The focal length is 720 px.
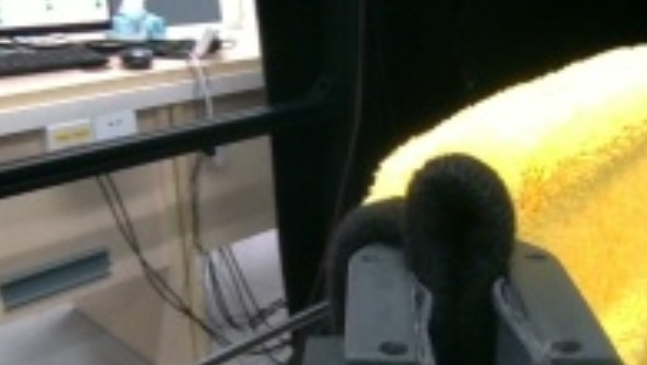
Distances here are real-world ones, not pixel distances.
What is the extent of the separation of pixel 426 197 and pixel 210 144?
1.093 m

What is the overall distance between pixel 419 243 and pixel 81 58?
150.9 cm

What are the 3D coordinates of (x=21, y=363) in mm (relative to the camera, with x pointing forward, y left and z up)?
(1789, 743, -449)

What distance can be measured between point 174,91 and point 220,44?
262 mm

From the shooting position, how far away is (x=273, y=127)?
4.055 feet

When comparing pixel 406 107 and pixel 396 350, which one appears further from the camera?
pixel 406 107

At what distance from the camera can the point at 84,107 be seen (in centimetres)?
133.4

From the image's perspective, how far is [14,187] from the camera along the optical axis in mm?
960

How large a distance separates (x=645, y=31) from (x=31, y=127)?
39.42 inches

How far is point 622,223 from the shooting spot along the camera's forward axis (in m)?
0.144

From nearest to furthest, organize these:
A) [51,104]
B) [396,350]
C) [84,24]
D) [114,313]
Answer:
[396,350] < [51,104] < [84,24] < [114,313]

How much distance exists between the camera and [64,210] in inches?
54.23

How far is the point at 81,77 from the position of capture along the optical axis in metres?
1.403

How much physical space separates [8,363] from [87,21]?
33.51 inches

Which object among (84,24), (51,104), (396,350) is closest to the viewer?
(396,350)

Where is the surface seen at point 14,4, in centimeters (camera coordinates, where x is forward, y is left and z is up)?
(153.5, 61.7, 35.1)

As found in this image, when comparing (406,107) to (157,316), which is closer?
(406,107)

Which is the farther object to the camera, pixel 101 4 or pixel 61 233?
pixel 101 4

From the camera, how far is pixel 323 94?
1.318 meters

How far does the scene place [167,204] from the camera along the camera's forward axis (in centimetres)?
150.8

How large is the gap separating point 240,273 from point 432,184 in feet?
5.678

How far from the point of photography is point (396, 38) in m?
1.324

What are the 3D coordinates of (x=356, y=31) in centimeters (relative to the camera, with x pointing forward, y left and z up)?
(126.1, -5.9, 25.4)
